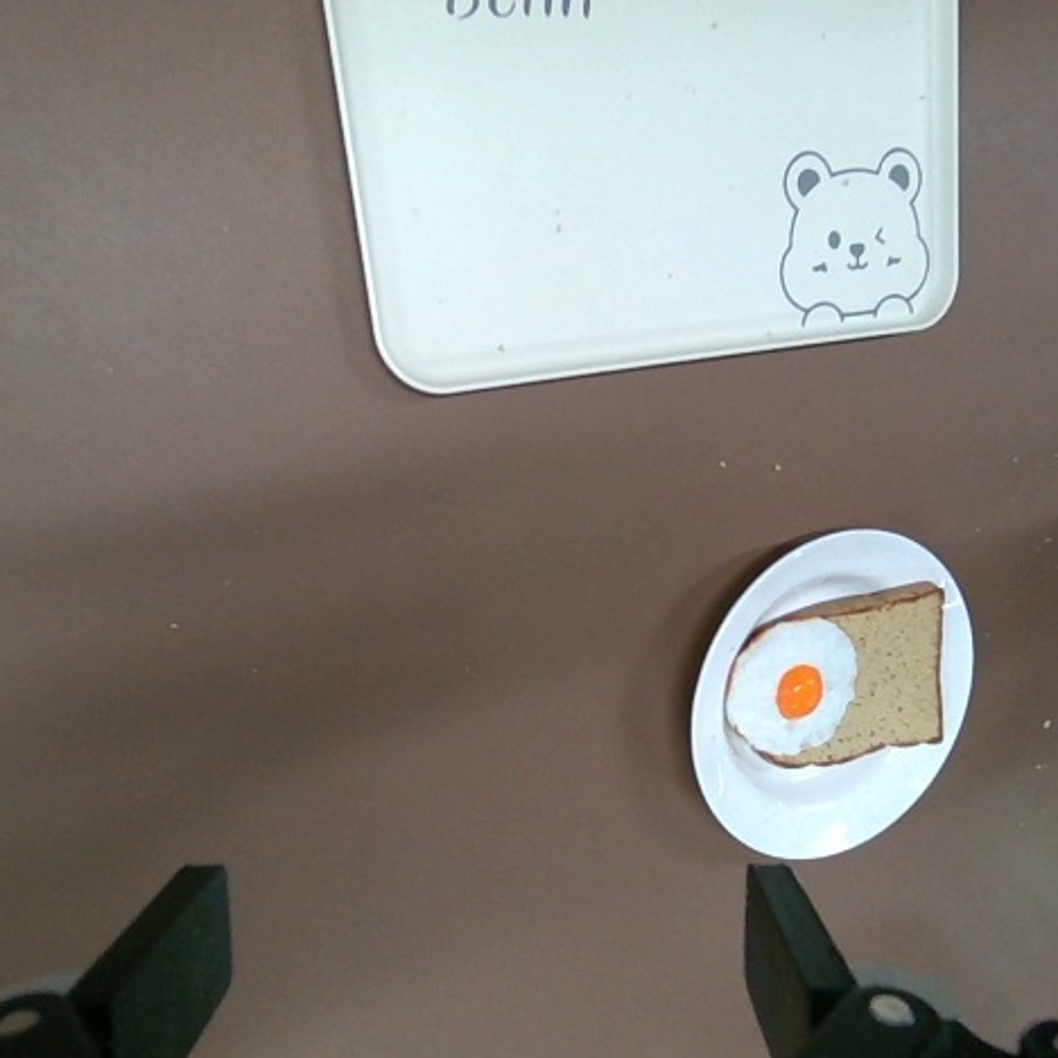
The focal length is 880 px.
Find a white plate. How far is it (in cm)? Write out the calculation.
Position in the image: (812, 812)
Opposite edges: (754, 849), (908, 541)
Apparent span = sqrt((908 - 754)**2 + (849 - 541)**2) = 344 px
True span ~ 22.2 cm
Distance from the camera = focal length * true span / apparent span = 880 * 22.2 / 344 = 56.8 cm
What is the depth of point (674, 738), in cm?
55.9
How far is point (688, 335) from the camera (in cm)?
50.7
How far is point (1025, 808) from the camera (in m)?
0.707
